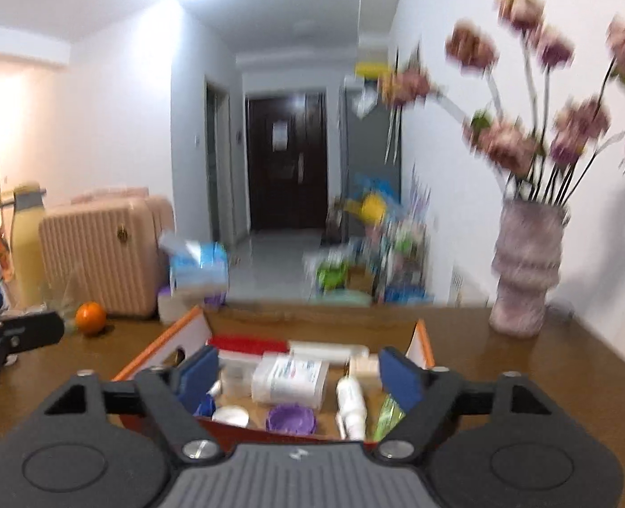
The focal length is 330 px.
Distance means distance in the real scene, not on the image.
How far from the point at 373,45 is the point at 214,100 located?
6.507 ft

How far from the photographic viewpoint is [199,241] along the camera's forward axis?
3.291 metres

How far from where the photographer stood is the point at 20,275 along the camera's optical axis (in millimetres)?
566

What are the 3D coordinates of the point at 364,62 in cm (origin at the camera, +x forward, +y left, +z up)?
(323.0, -58.4, 213.1)

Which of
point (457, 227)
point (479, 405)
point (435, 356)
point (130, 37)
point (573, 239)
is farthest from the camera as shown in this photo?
point (130, 37)

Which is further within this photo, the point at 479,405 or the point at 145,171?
the point at 145,171

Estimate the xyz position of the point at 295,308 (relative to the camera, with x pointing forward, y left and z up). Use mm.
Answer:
(645, 33, -106)

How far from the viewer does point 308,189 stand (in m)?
4.734

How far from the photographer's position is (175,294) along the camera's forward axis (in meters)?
0.526

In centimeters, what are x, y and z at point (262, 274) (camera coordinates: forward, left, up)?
(328.1, 49.8, -20.1)

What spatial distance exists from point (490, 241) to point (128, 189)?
45.36 inches

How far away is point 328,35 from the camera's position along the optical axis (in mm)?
3453

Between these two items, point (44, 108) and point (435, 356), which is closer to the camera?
point (435, 356)

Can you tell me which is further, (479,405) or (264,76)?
(264,76)

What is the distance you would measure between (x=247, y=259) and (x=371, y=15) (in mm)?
2973

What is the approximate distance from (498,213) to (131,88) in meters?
2.979

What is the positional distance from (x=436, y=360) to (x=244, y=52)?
4682mm

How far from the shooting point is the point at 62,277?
0.534 metres

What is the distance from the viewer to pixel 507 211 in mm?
492

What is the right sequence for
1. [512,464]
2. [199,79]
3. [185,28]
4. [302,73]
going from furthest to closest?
1. [302,73]
2. [199,79]
3. [185,28]
4. [512,464]

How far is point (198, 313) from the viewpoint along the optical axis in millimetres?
469

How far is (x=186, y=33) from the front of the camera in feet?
8.362

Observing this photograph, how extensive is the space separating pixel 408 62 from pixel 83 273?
2545mm
